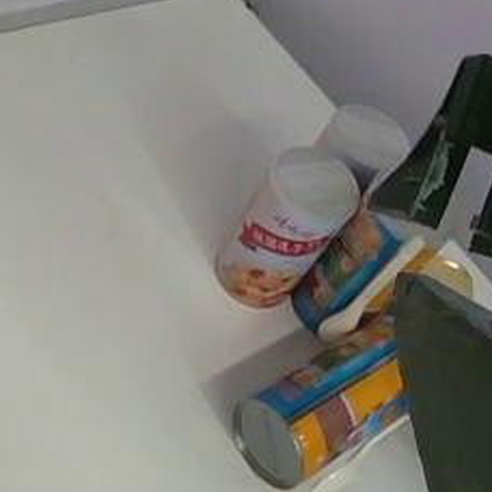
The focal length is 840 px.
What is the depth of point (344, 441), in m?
0.544
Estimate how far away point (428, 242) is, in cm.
55.2
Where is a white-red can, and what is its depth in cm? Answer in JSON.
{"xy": [307, 201], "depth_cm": 57.3}
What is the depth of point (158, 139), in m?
0.738
